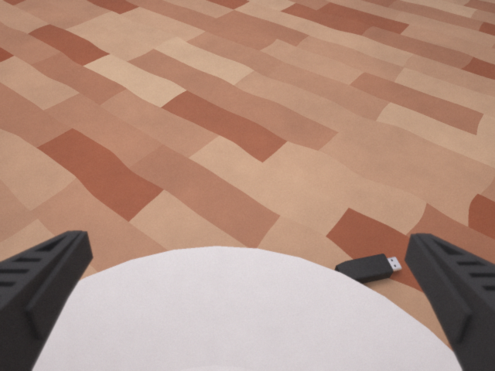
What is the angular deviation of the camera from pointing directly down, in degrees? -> 42
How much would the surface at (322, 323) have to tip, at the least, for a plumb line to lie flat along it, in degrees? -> 70
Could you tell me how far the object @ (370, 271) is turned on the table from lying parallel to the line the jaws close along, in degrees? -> 13
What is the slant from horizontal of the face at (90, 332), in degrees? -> 20
